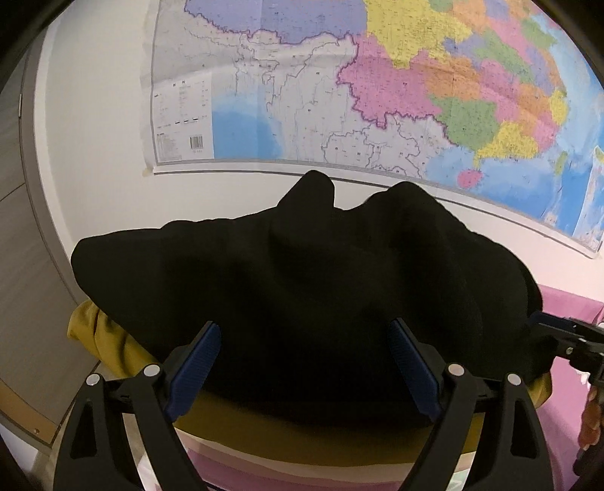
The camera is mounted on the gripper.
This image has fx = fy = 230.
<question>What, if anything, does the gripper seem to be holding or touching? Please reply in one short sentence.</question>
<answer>Its two fingers appear to be against or just in front of a heap of black fabric, but a firm grip isn't clear.</answer>
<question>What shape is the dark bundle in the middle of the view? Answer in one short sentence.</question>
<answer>It is an irregular, lumpy mound that is wider than it is tall, with a couple of bumps along the top.</answer>
<question>I'm trying to figure out if the large colourful wall map at (377, 94) or the point at (326, 159) is closer to the camera. Which?</question>
<answer>the large colourful wall map at (377, 94)</answer>
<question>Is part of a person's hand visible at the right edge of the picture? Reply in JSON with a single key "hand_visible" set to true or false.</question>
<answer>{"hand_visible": true}</answer>
